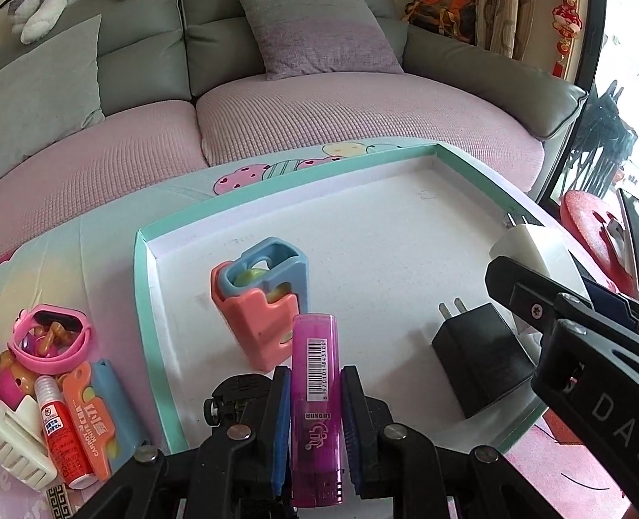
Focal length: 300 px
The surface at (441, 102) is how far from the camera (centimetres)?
55.5 cm
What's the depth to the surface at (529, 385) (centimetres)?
14.3 cm
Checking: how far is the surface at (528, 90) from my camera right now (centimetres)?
58.9 cm
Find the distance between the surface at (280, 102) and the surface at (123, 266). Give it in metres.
0.397 m
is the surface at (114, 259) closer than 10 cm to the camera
No
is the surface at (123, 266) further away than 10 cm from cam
Yes
